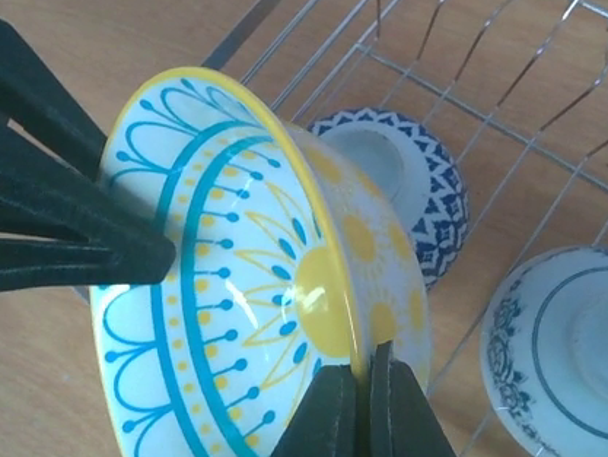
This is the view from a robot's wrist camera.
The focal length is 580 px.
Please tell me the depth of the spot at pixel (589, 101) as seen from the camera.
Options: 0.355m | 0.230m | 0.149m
0.355m
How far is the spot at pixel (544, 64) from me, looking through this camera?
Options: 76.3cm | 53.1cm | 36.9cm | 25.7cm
36.9cm
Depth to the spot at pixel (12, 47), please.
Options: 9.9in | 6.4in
6.4in
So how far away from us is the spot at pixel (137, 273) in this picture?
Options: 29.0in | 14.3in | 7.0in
7.0in
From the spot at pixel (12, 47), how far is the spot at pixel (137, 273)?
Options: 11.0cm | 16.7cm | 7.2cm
7.2cm
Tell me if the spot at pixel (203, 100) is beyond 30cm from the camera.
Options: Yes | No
No
